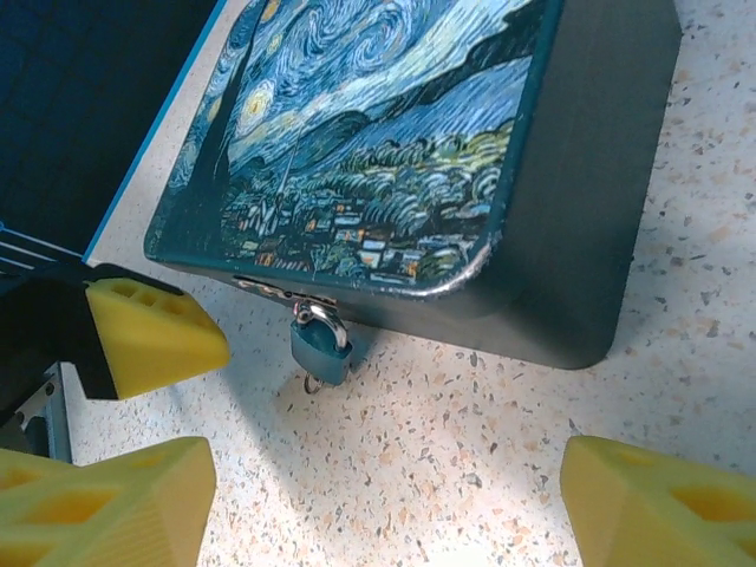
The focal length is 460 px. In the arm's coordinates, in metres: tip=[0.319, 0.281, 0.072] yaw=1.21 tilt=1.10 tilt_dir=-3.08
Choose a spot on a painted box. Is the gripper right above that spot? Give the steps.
Painted box: pixel (390, 154)
Going straight down, the gripper lands at: (519, 482)
Error right in the image ≈ 0.014 m (measured parallel to the ground, though from here the point appears left of the landing spot)
Error up in the image ≈ 0.061 m
Image right, in the arm's axes = (cos(yaw), sin(yaw)) = (cos(1.21), sin(1.21)) = (0.353, 0.936)
Image up, in the arm's axes = (-sin(yaw), cos(yaw)) = (-0.936, 0.353)
Move = error right × image right + error up × image up = 0.014 × (0.353, 0.936) + 0.061 × (-0.936, 0.353) = (-0.052, 0.035) m
New position = tip + move = (0.319, 0.281) + (-0.052, 0.035) = (0.267, 0.316) m
Distance to move = √((-0.052)² + 0.035²) = 0.063 m
Lined up (within 0.02 m)? 0.063 ≥ 0.02, so no
